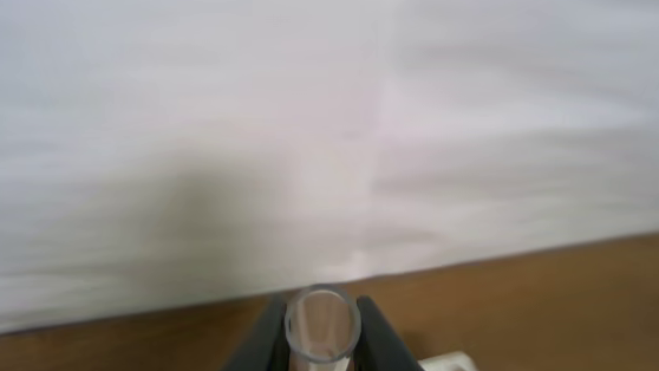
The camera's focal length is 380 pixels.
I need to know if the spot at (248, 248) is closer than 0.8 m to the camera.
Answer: Yes.
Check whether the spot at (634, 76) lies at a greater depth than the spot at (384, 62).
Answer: Yes.
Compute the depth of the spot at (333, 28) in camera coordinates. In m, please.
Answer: Roughly 0.257 m.
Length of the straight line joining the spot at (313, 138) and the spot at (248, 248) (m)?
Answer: Roughly 0.154 m.
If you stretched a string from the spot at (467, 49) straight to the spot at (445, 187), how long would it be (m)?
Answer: Roughly 0.154 m.
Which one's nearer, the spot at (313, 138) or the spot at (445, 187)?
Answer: The spot at (313, 138).
